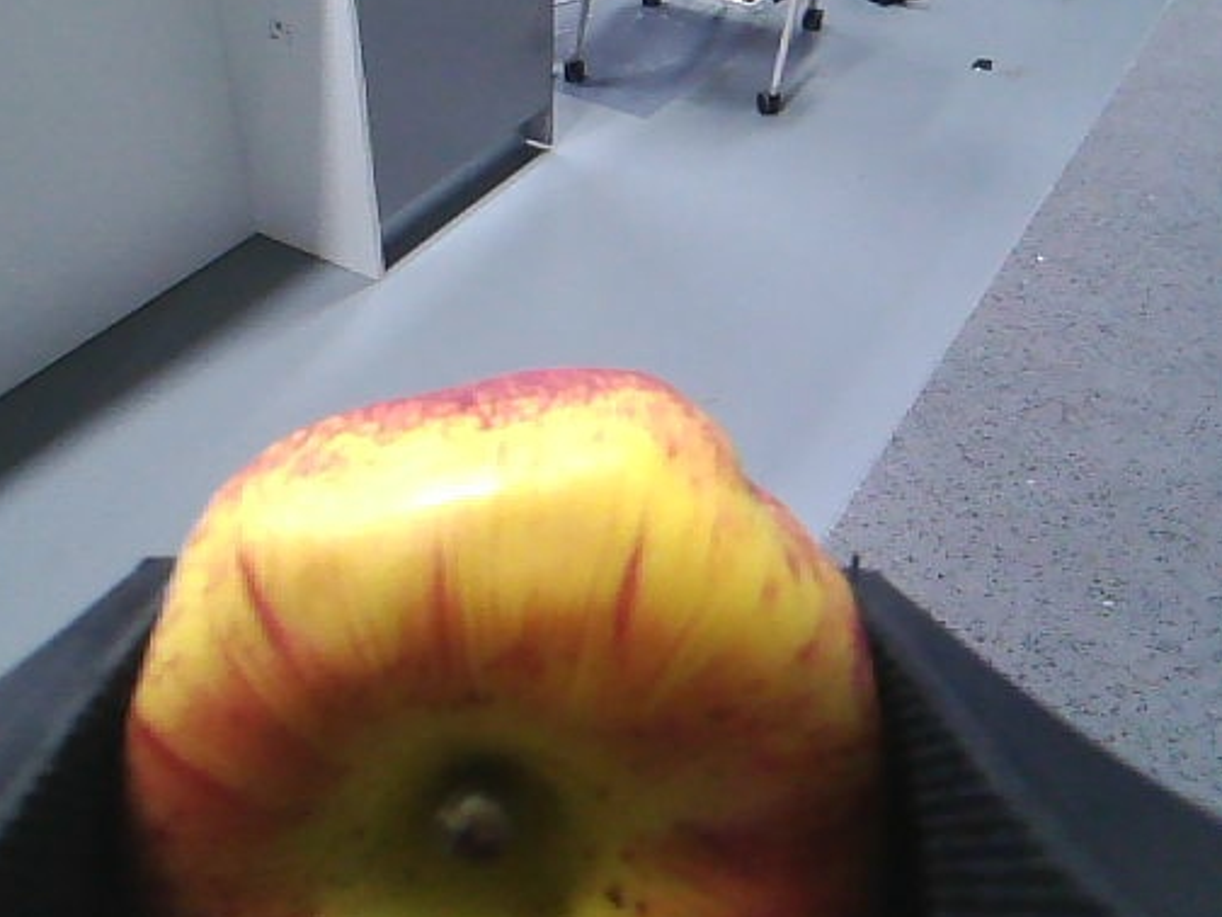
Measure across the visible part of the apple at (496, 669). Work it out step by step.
True size ~ 5.7 cm
Edges: (141, 669), (869, 669)
Size in pixels = 869 - 141 = 728 px
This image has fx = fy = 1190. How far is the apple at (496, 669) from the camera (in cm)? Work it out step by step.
Distance from the camera = focal length * true size / size in pixels = 1190 * 5.7 / 728 = 9.3 cm
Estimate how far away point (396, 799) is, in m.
0.094
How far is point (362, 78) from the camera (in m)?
2.065
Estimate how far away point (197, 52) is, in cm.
214.9
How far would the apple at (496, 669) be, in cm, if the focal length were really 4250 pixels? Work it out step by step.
Distance from the camera = focal length * true size / size in pixels = 4250 * 5.7 / 728 = 33.3 cm
